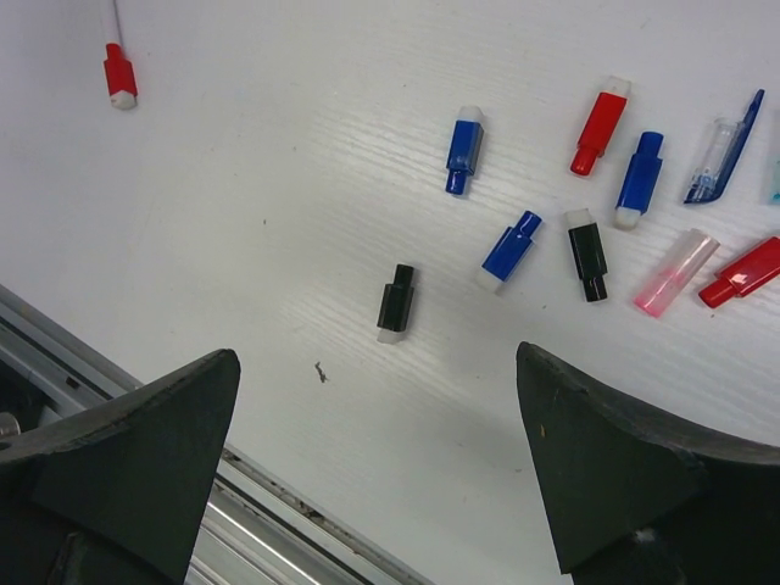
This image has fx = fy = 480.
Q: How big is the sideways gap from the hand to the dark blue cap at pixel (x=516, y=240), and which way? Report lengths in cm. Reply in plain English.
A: The side offset from the fingertips to the dark blue cap at pixel (x=516, y=240) works out to 6.1 cm to the right.
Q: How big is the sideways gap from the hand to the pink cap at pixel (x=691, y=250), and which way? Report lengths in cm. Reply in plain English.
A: The side offset from the fingertips to the pink cap at pixel (x=691, y=250) works out to 12.8 cm to the right.
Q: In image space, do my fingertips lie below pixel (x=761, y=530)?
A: No.
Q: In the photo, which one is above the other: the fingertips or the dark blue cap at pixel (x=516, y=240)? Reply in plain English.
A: The dark blue cap at pixel (x=516, y=240) appears above the fingertips in the photo.
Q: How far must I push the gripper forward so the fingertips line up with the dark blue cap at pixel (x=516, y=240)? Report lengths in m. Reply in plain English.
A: The dark blue cap at pixel (x=516, y=240) lies ahead of the gripper tips, along the gripper axis, by 0.077 m.
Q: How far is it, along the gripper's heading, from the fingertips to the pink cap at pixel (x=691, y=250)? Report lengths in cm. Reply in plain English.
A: Along where the gripper points, the separation between its tips and the pink cap at pixel (x=691, y=250) is 5.7 cm.
